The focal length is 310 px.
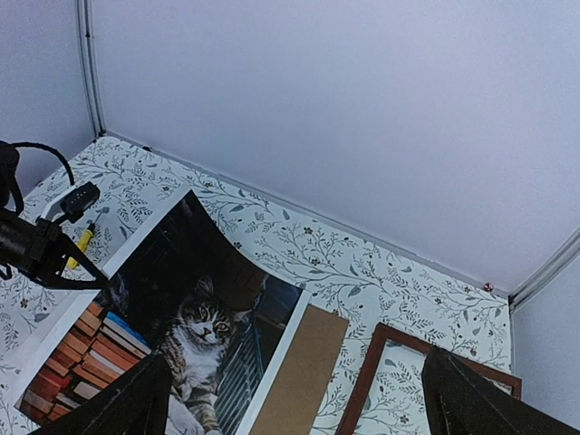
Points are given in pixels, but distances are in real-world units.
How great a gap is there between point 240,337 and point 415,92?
1.522ft

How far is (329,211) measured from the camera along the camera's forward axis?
647 millimetres

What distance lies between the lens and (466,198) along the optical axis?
510mm

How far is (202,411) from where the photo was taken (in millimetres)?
347

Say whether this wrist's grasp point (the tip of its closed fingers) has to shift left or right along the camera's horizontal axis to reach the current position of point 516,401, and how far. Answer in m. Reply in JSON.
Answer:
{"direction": "right", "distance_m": 0.056}

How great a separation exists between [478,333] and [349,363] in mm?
291

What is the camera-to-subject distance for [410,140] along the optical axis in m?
0.488

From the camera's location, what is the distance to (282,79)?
0.500 metres

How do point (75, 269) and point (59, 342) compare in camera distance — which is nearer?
point (59, 342)

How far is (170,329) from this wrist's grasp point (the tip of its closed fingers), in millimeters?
344

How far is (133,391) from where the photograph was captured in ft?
0.243

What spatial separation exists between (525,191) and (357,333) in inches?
15.62

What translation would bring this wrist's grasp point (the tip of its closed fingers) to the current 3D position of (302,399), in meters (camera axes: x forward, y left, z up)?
(0.294, -0.014, -0.208)

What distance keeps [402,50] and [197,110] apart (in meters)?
0.420

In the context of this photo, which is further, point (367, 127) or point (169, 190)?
point (169, 190)

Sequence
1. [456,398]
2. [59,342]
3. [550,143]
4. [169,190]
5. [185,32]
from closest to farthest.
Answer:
[456,398], [59,342], [550,143], [185,32], [169,190]

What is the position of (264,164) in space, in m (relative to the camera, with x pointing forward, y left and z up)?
(0.634, 0.056, 0.107)

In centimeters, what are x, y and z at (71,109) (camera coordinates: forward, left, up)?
(63.3, 57.5, 27.9)

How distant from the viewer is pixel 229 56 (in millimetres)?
504

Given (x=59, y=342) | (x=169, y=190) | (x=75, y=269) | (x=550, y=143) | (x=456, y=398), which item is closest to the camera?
(x=456, y=398)

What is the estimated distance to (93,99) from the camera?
0.674m

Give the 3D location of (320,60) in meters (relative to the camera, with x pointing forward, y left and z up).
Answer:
(0.457, -0.047, 0.252)

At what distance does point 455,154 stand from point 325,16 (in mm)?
310

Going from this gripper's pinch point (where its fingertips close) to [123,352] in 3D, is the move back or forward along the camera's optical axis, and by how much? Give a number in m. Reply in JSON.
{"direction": "forward", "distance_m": 0.226}

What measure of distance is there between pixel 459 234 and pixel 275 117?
1.418ft

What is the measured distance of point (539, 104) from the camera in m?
0.354

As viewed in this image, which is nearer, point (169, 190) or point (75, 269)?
point (75, 269)
